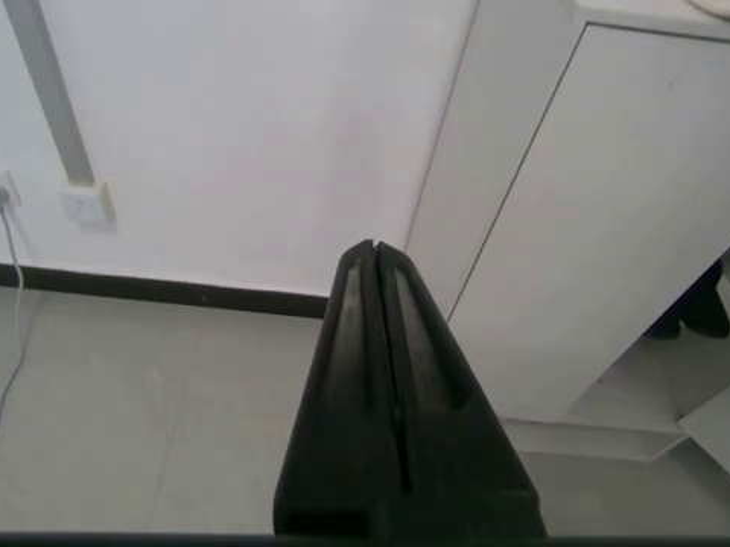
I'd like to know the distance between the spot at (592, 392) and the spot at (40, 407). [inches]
Close to 40.0 in.
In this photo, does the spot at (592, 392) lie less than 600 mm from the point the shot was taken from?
no
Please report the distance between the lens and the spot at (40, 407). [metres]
Approximately 0.859 m.
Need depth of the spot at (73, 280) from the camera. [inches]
About 38.5 in from the camera.
